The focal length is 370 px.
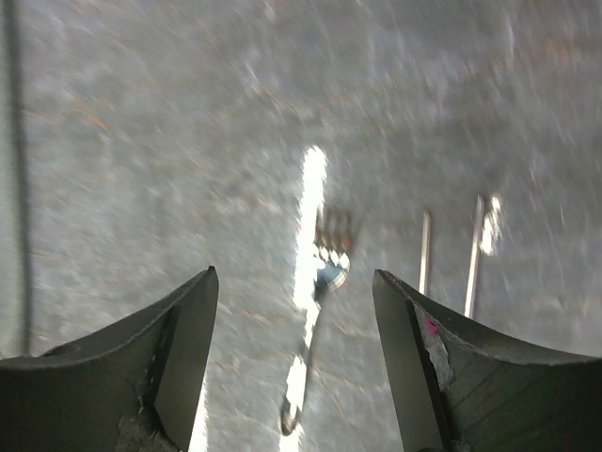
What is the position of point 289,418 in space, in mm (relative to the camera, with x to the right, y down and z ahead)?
(-8, 148, 283)

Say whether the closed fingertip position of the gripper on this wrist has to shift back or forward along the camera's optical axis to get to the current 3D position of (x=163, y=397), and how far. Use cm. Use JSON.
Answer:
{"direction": "back", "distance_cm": 6.0}

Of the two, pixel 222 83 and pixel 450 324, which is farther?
pixel 222 83

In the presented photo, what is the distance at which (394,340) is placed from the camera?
11.6 centimetres

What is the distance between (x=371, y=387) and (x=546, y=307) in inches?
4.71

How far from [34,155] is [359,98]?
0.308 metres

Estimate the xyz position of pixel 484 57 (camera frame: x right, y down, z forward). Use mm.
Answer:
(95, -87, 187)

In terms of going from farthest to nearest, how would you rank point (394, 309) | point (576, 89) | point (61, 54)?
point (61, 54) → point (576, 89) → point (394, 309)

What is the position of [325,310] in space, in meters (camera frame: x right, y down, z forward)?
(0.018, 0.057, 0.251)

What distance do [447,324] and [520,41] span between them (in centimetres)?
16.4

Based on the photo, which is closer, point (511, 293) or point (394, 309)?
point (394, 309)

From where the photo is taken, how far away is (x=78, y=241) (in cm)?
33.8

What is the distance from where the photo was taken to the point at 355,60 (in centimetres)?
21.2

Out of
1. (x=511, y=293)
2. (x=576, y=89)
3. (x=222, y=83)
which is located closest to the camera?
(x=576, y=89)

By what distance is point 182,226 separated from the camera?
0.286 metres

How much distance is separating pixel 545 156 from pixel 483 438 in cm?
16.8

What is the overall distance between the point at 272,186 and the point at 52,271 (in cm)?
26.4

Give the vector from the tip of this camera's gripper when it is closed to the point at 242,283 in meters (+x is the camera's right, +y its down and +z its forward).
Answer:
(-0.041, 0.022, 0.126)

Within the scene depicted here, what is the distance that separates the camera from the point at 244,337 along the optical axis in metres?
0.284

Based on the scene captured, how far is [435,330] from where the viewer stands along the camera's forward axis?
8.5 cm

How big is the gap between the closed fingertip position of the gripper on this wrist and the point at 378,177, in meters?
0.100

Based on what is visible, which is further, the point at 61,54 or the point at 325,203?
the point at 61,54

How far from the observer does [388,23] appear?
0.201 m

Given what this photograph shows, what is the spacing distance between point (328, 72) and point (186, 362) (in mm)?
180

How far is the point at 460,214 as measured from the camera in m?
0.206

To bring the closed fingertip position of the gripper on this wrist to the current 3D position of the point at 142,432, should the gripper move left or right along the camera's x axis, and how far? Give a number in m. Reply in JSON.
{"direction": "left", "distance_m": 0.032}

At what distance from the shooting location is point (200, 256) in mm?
285
